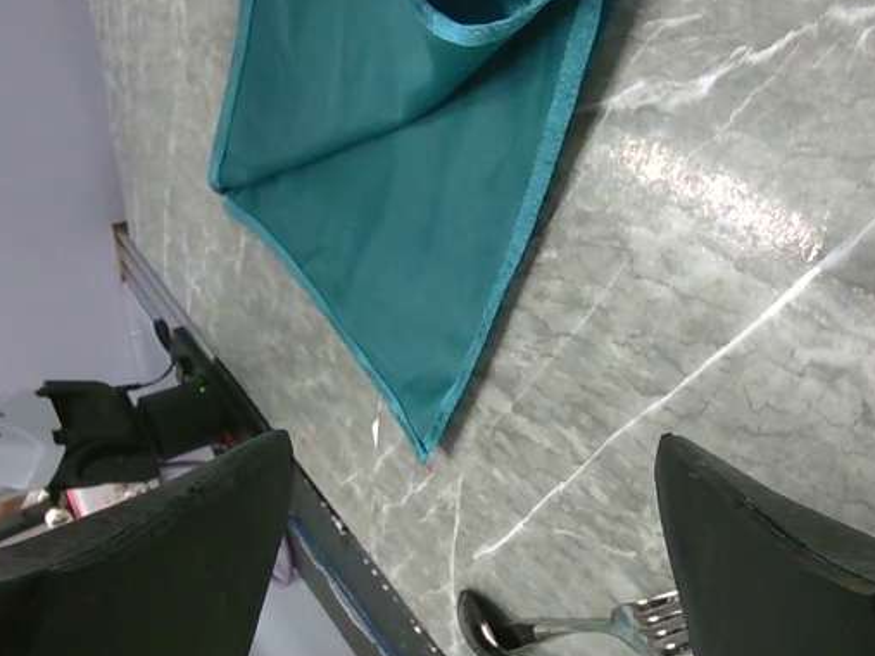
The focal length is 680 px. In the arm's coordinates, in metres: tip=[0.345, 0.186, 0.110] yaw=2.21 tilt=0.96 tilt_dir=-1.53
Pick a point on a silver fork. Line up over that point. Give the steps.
Silver fork: at (648, 625)
Where the gripper would land: (721, 348)
Error right in the picture: about -0.011 m
Error up in the picture: about -0.112 m
Picture right, in the arm's axes = (cos(yaw), sin(yaw)) = (cos(2.21), sin(2.21)) = (-0.597, 0.803)
Picture up, in the arm's axes = (-sin(yaw), cos(yaw)) = (-0.803, -0.597)
Move = error right * picture right + error up * picture up = -0.011 * (-0.597, 0.803) + (-0.112) * (-0.803, -0.597) = (0.097, 0.058) m
Goal = tip + move = (0.345, 0.186) + (0.097, 0.058) = (0.442, 0.244) m
Distance to move = sqrt(0.097^2 + 0.058^2) = 0.113 m
Lined up already (within 0.02 m)? 0.113 >= 0.02, so no
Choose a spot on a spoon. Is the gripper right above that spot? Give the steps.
Spoon: at (491, 637)
Where the gripper would land: (721, 348)
Error right in the picture: about -0.103 m
Error up in the picture: about -0.187 m
Picture right, in the arm's axes = (cos(yaw), sin(yaw)) = (cos(2.21), sin(2.21)) = (-0.597, 0.803)
Picture up, in the arm's axes = (-sin(yaw), cos(yaw)) = (-0.803, -0.597)
Move = error right * picture right + error up * picture up = -0.103 * (-0.597, 0.803) + (-0.187) * (-0.803, -0.597) = (0.212, 0.029) m
Goal = tip + move = (0.345, 0.186) + (0.212, 0.029) = (0.557, 0.215) m
Distance to move = sqrt(0.212^2 + 0.029^2) = 0.214 m
Lined up (within 0.02 m)? 0.214 >= 0.02, so no
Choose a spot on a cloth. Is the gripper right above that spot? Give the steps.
Cloth: at (402, 94)
Where the gripper would land: (721, 348)
Error right in the picture: about -0.157 m
Error up in the picture: about 0.071 m
Picture right, in the arm's axes = (cos(yaw), sin(yaw)) = (cos(2.21), sin(2.21)) = (-0.597, 0.803)
Picture up, in the arm's axes = (-sin(yaw), cos(yaw)) = (-0.803, -0.597)
Move = error right * picture right + error up * picture up = -0.157 * (-0.597, 0.803) + 0.071 * (-0.803, -0.597) = (0.037, -0.168) m
Goal = tip + move = (0.345, 0.186) + (0.037, -0.168) = (0.382, 0.018) m
Distance to move = sqrt(0.037^2 + (-0.168)^2) = 0.172 m
Lined up (within 0.02 m)? 0.172 >= 0.02, so no
